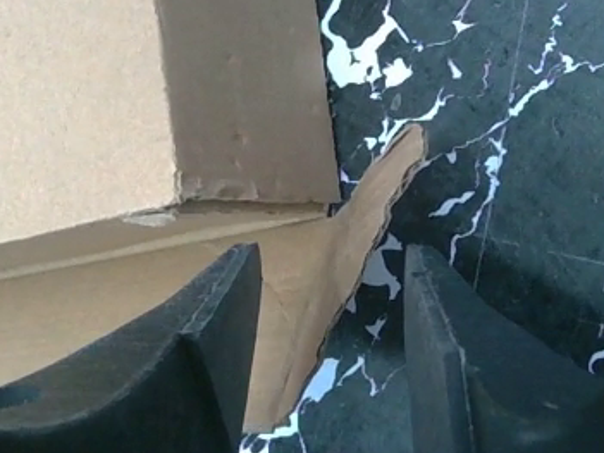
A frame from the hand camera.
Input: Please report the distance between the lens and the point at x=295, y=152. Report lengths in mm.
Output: 177
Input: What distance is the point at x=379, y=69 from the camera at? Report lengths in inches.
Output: 7.3
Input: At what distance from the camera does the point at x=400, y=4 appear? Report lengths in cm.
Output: 18.3
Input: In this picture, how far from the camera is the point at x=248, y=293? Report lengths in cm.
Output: 13.6
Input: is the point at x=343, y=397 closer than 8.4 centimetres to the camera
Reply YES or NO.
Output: NO
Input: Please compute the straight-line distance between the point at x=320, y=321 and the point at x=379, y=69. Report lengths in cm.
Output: 6.5
